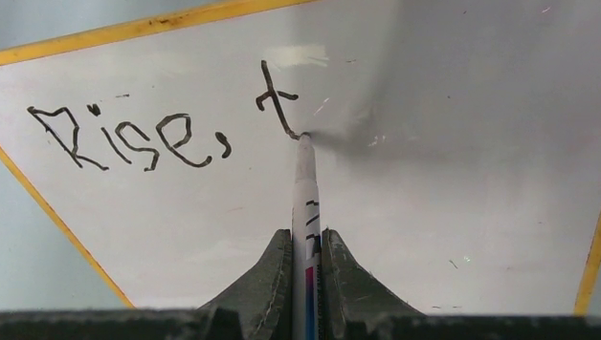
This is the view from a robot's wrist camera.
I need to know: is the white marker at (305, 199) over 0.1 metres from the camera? yep
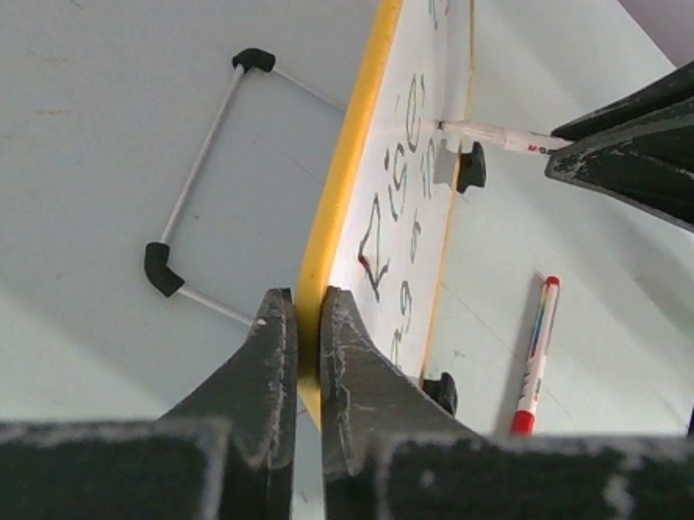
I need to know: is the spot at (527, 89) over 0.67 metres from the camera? nope
